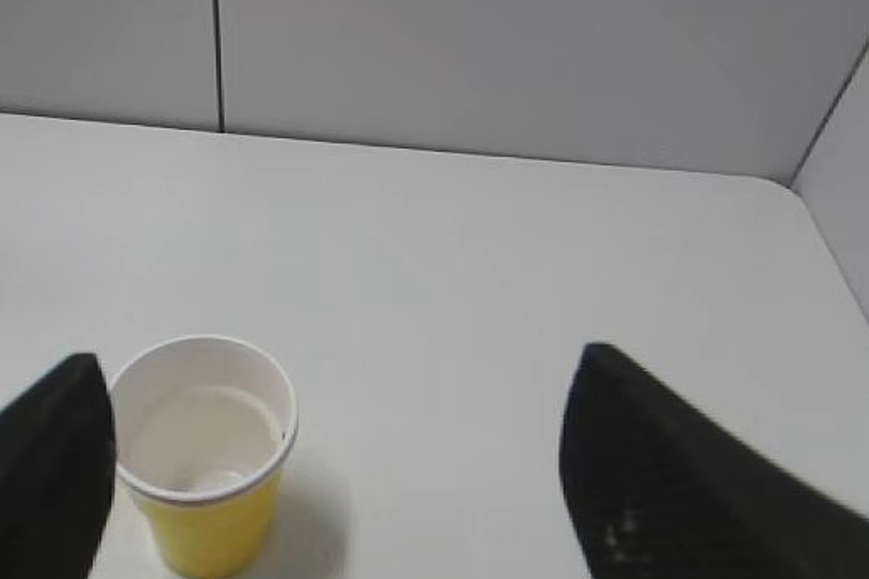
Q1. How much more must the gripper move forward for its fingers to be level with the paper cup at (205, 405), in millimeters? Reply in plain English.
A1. Counting only the direction the gripper points, the paper cup at (205, 405) is ahead of the jaw tips by 186 mm.

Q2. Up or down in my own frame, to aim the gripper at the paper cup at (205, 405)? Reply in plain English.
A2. To aim directly at the paper cup at (205, 405), the end effector must shift, in its own frame, down.

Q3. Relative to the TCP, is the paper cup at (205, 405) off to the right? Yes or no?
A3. No

